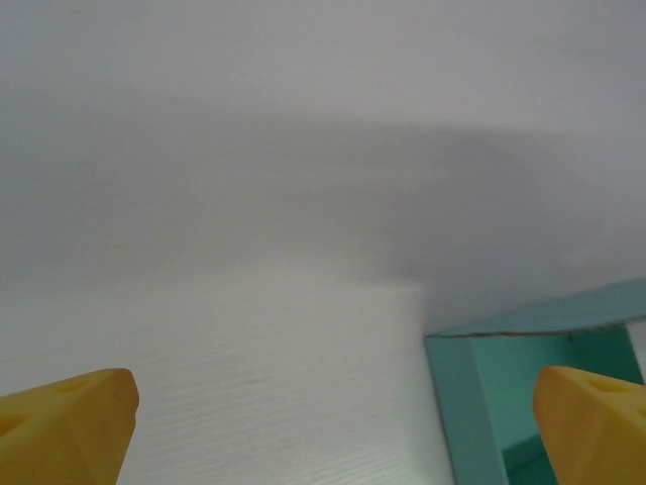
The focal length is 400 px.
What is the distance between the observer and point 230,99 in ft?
0.773

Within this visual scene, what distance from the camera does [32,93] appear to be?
0.191 meters

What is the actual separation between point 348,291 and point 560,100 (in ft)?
1.026

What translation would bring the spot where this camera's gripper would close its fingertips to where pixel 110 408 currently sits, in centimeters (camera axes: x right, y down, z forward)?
(-4.7, 0.1, -0.8)

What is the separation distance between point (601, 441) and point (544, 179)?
0.328m

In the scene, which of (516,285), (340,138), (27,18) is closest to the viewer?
(27,18)

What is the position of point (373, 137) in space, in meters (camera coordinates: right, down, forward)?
(0.038, -0.073, 0.276)

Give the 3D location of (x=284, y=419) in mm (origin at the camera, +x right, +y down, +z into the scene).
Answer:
(-19, 94, 210)

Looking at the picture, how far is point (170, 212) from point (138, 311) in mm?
53

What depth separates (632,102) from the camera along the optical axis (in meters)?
0.446

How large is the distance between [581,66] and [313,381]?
1.424ft

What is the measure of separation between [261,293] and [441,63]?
0.796 feet

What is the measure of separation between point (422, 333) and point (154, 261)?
0.170 metres

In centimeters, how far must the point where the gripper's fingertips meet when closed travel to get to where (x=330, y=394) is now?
14.1

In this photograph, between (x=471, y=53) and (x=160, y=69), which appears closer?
(x=160, y=69)

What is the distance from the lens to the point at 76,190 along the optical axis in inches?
7.50

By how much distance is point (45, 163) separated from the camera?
0.187 meters

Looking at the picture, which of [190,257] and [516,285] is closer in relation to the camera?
[190,257]

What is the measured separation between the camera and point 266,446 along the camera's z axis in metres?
0.204

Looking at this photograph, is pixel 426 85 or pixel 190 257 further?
pixel 426 85

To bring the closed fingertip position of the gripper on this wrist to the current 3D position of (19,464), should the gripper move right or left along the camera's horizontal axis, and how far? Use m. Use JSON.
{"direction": "left", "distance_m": 0.049}

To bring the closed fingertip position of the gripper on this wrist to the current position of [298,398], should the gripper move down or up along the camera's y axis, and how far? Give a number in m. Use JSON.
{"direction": "down", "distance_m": 0.050}

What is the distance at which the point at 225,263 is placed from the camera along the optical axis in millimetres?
214

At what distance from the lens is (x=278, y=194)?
0.236 metres

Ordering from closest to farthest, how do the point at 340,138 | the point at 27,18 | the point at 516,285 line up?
the point at 27,18 → the point at 340,138 → the point at 516,285

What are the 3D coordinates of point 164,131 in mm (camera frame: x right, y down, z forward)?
(-85, -60, 215)

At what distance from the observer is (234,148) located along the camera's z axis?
23.0 cm
